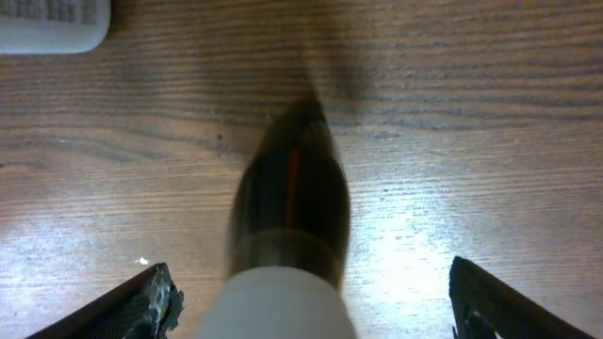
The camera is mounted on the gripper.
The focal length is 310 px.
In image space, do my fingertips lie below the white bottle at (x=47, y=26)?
Yes.
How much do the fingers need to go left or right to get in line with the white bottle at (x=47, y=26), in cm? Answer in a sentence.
The sideways correction needed to align the end effector with the white bottle at (x=47, y=26) is 7.8 centimetres to the left.
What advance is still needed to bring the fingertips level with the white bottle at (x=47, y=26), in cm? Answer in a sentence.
In the gripper's forward direction, the gap from the tips to the white bottle at (x=47, y=26) measures 3.1 centimetres.
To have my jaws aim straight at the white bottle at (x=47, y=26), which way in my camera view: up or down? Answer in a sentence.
For pointing at the white bottle at (x=47, y=26), the required shift in the wrist image is up.
